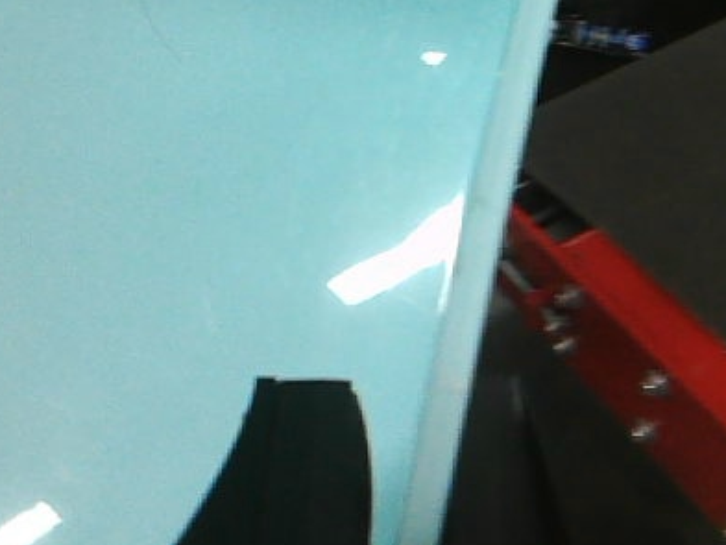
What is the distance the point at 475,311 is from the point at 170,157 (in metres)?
0.109

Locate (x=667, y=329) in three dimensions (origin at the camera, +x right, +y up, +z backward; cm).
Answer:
(17.0, -3.2, -51.2)

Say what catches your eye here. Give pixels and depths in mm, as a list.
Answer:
- bin [76, 145]: 213 mm

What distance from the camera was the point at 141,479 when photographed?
0.201 meters

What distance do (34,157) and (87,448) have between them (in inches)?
2.64

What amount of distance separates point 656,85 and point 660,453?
278 mm

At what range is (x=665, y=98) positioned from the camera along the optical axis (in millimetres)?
649

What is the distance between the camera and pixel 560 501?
8.5cm

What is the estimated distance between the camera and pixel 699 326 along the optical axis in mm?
510

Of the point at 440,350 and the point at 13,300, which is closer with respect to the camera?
the point at 440,350

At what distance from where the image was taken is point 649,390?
513 mm

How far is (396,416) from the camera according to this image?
0.196 m

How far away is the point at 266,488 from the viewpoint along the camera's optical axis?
0.090m

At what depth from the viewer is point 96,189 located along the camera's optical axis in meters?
0.212

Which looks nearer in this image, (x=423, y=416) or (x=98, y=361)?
(x=423, y=416)

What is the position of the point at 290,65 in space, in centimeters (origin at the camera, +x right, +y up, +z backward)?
(-1.7, 4.9, -21.2)

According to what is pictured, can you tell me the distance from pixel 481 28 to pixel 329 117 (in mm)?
42
